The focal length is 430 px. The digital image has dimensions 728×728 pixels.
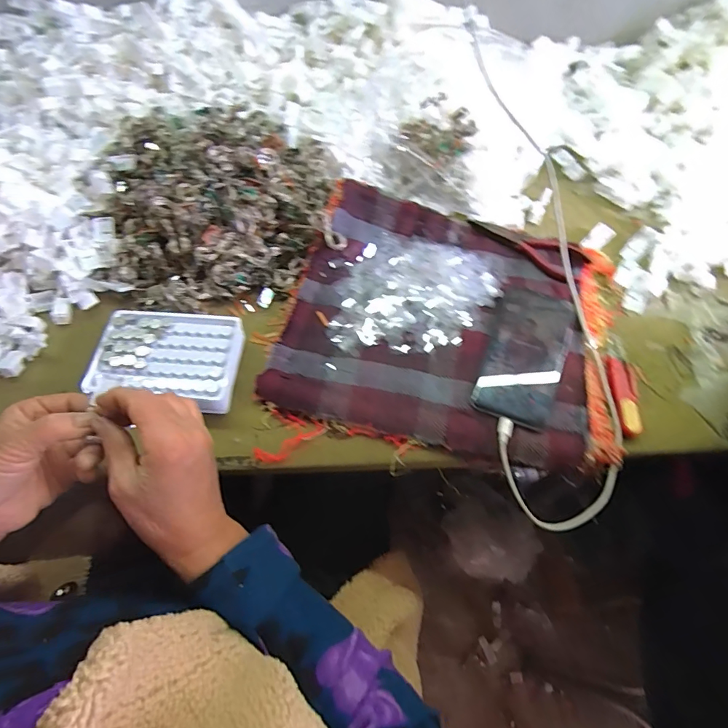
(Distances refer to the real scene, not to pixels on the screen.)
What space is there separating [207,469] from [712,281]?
1.927ft

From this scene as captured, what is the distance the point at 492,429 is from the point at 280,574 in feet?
0.734

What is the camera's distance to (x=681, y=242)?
21.22 inches

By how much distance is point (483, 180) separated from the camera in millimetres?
570

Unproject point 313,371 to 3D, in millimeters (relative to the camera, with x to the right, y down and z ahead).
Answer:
(-51, 8, 437)

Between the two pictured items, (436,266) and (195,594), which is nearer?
(195,594)

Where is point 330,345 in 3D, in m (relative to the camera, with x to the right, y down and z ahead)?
(-0.034, -0.019, 0.449)

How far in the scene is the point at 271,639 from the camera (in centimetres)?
28.3

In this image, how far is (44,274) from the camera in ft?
1.549

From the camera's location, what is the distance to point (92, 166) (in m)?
0.513

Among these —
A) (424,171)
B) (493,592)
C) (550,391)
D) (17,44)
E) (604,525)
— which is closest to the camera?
(550,391)

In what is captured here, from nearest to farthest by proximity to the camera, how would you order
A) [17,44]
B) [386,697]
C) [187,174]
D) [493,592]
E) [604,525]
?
[386,697] → [187,174] → [17,44] → [604,525] → [493,592]

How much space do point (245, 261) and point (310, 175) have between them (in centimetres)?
13.6

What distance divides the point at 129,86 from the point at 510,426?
26.51 inches

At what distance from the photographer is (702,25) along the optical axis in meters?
0.643

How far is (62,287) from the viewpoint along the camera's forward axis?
46.3 cm

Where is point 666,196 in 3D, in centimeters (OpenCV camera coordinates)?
(40.7, -22.5, 58.5)

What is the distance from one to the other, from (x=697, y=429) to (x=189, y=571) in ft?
1.570

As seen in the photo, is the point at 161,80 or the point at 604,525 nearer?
the point at 161,80

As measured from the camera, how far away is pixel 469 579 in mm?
1014

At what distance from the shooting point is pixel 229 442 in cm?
41.1

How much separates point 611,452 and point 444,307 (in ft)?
0.701

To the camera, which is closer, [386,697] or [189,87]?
[386,697]
